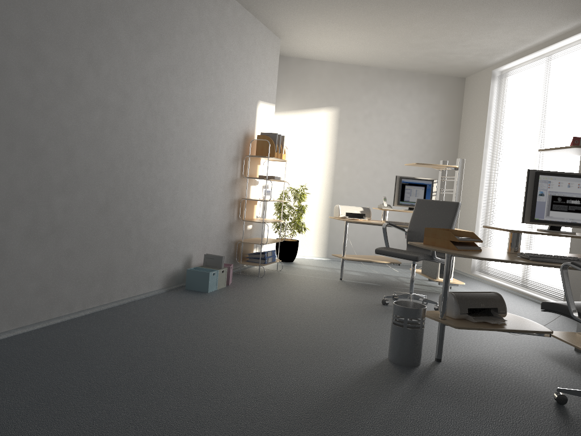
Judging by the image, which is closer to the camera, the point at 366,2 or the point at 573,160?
the point at 366,2

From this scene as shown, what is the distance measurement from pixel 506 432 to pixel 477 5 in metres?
4.15

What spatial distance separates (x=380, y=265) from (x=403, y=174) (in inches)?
58.2

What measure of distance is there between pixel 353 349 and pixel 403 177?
3.26m

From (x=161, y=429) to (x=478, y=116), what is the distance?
665 cm

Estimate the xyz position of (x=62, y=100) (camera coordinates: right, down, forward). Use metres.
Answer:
(-1.49, -0.77, 3.28)

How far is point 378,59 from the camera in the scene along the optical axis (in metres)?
7.25

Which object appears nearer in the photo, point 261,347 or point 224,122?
point 261,347

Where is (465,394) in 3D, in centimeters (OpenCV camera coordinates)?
(96, 96, 275)

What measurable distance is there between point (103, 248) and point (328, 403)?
219cm

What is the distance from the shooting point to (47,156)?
321cm

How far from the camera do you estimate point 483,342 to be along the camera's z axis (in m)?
3.81

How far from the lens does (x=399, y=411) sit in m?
2.45

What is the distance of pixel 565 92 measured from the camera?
5596 mm

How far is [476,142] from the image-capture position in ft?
24.1

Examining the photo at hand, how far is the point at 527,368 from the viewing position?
3.28 meters

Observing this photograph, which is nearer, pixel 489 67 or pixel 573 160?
pixel 573 160

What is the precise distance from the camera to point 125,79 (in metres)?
3.84

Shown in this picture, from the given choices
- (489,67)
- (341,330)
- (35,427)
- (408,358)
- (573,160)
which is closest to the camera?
(35,427)

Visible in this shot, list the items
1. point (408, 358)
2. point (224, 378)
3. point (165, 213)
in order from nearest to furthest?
point (224, 378), point (408, 358), point (165, 213)

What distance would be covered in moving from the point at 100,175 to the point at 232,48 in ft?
7.99

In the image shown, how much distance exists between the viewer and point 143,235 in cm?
425

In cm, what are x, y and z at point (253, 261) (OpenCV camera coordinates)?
(-44, 51, 596)
